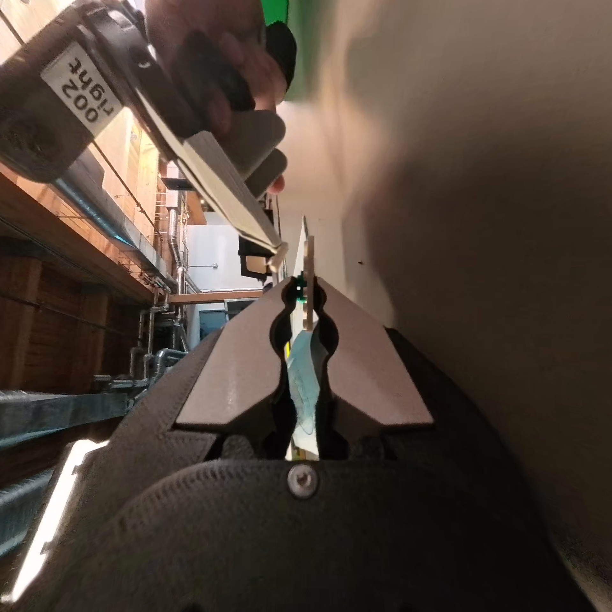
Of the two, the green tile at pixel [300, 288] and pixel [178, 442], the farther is the green tile at pixel [300, 288].
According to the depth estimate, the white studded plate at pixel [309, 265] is 12.9 cm from the camera.
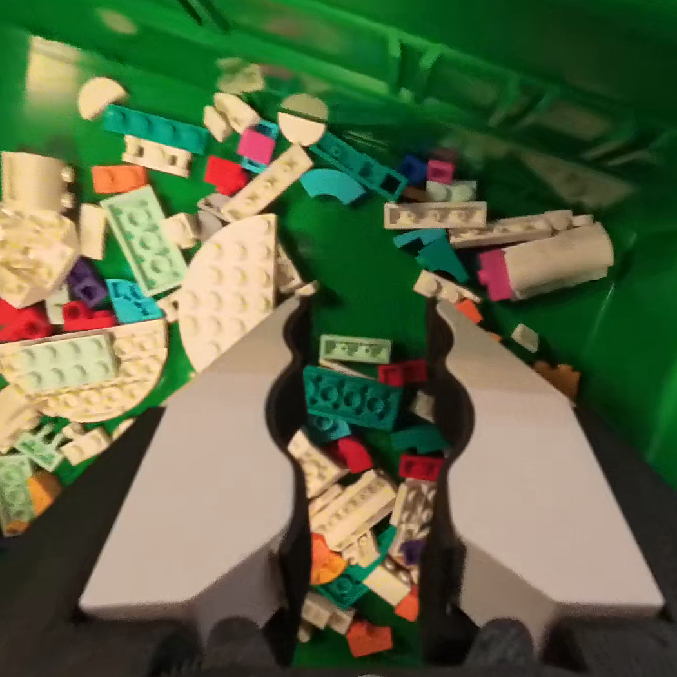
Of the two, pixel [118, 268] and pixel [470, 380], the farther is pixel [118, 268].
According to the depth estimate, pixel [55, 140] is 17.4 cm from the camera.
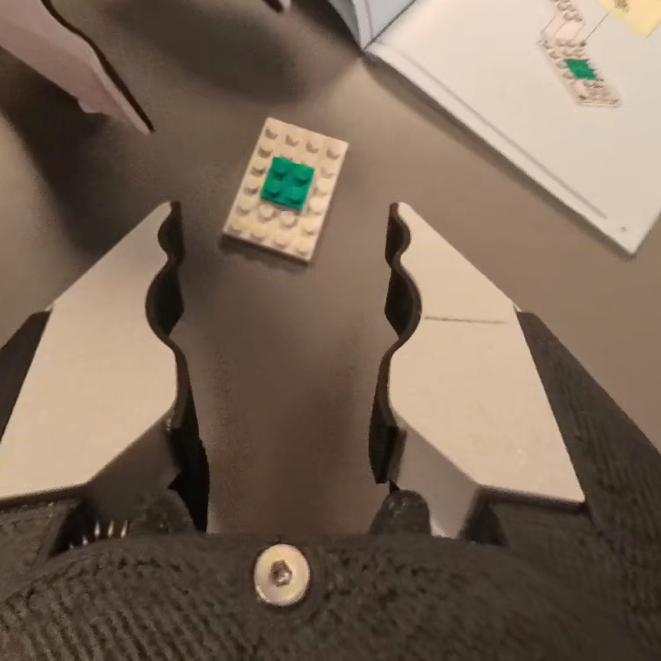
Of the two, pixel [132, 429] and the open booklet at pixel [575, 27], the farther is the open booklet at pixel [575, 27].
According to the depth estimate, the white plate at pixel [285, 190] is 16.1 cm from the camera.
